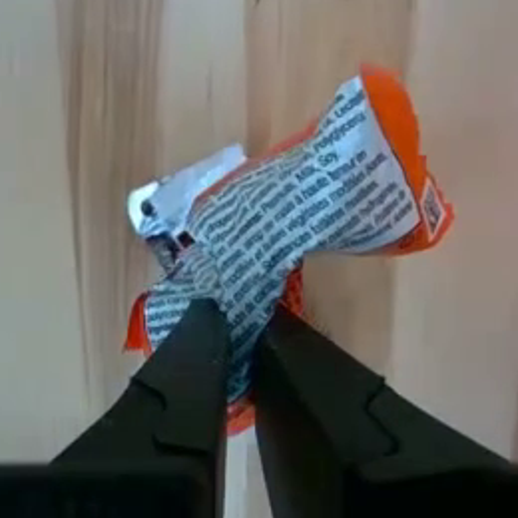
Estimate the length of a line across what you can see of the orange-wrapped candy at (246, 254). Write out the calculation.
Physical size: about 6.3 cm
Edges: (147, 353), (407, 95)
Size in pixels = sqrt((407 - 147)^2 + (353 - 95)^2) = 366 px
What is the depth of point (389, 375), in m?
0.19
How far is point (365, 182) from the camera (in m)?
0.09
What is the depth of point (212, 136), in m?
0.16
